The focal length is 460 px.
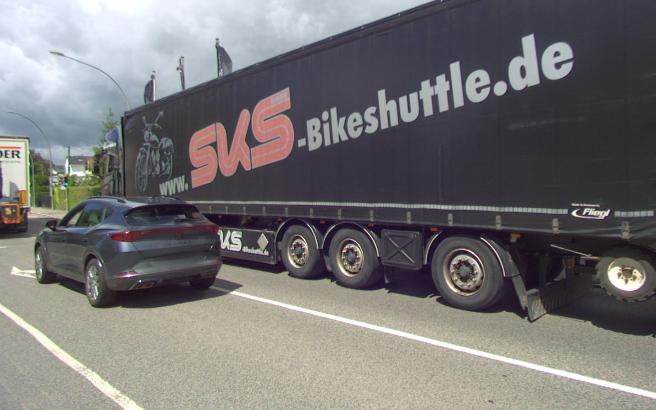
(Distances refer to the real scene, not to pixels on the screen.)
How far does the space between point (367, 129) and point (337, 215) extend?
56.3 inches

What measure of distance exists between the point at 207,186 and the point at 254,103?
2.50 metres

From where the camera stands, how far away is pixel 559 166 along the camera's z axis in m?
4.92

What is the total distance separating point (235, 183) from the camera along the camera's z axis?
371 inches

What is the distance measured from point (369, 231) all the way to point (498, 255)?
6.67ft

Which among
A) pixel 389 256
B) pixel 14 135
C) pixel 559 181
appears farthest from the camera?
pixel 14 135

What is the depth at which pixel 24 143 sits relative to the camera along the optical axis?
17752mm

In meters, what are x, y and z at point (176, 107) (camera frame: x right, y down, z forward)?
(-3.80, -2.37, 11.34)

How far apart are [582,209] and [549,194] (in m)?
0.36

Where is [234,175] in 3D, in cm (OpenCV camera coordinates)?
(-194, -60, 944)

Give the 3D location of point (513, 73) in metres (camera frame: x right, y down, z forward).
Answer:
(2.15, -1.48, 5.26)

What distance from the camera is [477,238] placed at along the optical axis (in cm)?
579

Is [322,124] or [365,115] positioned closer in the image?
[365,115]

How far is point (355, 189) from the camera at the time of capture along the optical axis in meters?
7.08

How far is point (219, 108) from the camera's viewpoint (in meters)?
9.75

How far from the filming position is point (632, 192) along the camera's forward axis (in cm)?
443

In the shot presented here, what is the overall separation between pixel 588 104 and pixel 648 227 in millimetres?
1310

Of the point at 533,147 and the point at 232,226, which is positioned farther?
the point at 232,226

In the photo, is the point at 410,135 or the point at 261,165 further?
the point at 261,165

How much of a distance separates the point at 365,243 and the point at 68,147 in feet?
167

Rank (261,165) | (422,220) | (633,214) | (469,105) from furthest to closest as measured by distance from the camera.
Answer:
(261,165) → (422,220) → (469,105) → (633,214)

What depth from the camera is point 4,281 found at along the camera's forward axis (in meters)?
8.38

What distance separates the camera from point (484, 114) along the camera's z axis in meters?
5.53
